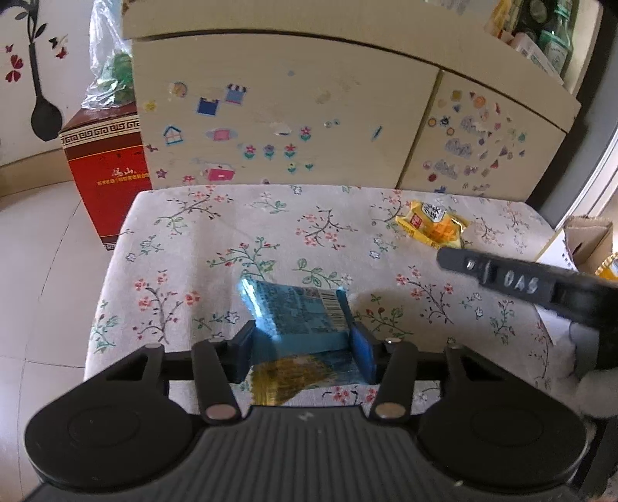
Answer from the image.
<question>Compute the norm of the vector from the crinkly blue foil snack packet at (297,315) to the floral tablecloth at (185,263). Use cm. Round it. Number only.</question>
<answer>11</answer>
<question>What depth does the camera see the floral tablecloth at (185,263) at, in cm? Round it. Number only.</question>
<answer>20</answer>
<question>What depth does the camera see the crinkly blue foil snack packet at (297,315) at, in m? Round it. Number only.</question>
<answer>0.14</answer>
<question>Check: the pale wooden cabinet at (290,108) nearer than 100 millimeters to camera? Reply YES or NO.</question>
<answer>NO</answer>
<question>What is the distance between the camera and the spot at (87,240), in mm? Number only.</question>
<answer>531</answer>
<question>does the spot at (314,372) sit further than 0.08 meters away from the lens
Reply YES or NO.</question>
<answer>YES</answer>
